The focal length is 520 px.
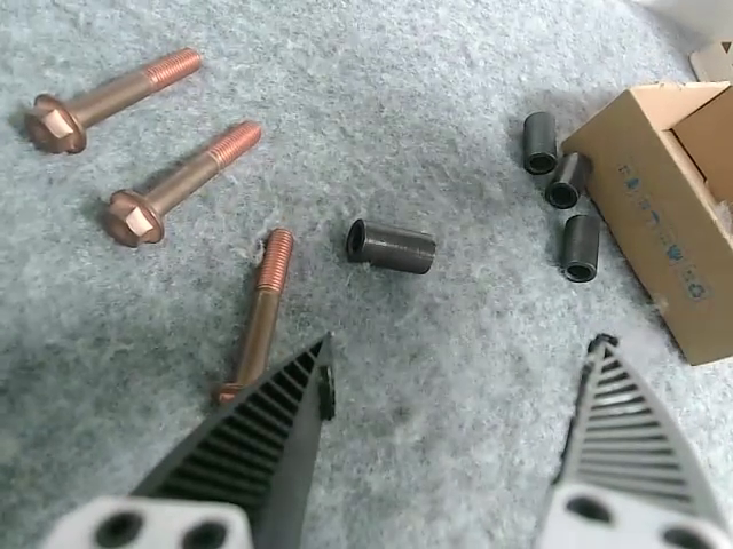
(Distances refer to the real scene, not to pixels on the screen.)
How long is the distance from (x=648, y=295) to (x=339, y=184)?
0.637 feet

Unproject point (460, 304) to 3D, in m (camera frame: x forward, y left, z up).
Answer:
(0.229, -0.042, -0.013)

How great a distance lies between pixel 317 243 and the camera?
0.689ft

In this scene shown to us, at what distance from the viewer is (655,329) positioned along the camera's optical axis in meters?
0.29

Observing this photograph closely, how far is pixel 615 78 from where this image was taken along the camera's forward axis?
39.8 centimetres

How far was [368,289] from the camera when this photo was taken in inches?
8.30

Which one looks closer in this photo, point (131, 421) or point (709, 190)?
point (131, 421)

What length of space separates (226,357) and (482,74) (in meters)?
0.24

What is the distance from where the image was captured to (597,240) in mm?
273

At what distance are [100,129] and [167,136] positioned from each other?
0.02m

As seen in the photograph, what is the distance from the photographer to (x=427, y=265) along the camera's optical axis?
0.22 meters

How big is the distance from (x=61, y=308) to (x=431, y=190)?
0.541ft

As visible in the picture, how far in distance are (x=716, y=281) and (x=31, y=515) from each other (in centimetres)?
30.3

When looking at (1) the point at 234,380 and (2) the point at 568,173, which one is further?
(2) the point at 568,173

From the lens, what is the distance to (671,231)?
27.8cm

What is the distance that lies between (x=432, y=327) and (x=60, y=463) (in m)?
0.14

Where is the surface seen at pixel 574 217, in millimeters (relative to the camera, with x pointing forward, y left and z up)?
(280, -112, 31)

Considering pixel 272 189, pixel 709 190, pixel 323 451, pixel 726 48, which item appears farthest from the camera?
pixel 726 48

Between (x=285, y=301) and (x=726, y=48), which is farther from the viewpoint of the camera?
(x=726, y=48)

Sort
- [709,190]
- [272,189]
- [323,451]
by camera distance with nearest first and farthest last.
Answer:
1. [323,451]
2. [272,189]
3. [709,190]

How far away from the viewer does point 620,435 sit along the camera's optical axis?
3.62 inches

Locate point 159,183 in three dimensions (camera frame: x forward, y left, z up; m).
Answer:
(0.180, 0.072, 0.032)

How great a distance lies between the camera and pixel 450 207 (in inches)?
10.00
